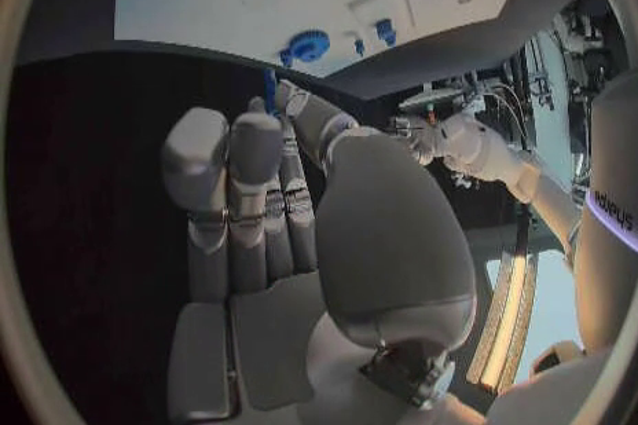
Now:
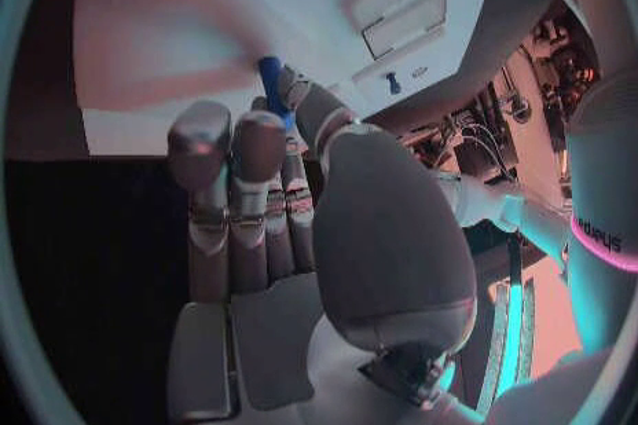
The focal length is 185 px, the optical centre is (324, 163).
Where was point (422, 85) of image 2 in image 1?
[464, 20]
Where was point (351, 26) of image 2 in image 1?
out of view
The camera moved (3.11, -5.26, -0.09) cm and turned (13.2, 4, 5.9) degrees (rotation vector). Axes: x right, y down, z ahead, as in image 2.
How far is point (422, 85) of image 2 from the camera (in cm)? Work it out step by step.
Match in image 1: (464, 20)
Lens distortion: too large to triangulate
Depth by eye ≈ 28.6 cm
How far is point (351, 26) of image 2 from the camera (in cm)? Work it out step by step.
Match in image 1: out of view, so can't triangulate
Depth by eye ≈ 13.0 cm
